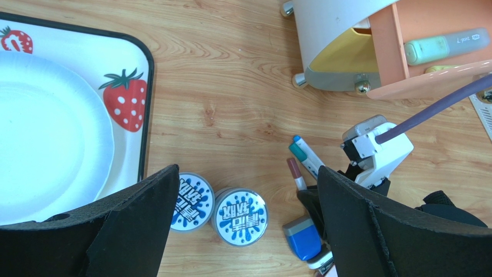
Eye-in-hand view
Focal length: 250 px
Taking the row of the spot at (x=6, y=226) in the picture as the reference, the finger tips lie above it.
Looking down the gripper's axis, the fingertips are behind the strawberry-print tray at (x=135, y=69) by 8 in.
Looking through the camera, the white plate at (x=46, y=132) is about 11 in away.
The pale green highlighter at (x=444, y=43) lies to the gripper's right.
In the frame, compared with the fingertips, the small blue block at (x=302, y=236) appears lower.
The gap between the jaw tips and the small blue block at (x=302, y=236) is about 9 in.
